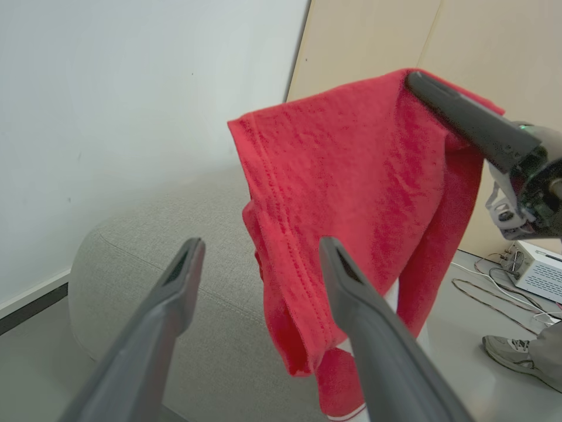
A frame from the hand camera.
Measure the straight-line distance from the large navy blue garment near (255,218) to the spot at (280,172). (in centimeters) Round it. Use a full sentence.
I can't spot any large navy blue garment.
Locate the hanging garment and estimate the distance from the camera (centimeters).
(347,193), 18 centimeters
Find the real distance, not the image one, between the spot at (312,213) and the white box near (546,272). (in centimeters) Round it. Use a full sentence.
The 3D distance between the spot at (312,213) and the white box near (546,272) comes to 159 centimeters.
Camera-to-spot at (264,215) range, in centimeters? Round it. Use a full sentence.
The distance from the camera to the spot at (264,215) is 16 centimeters.
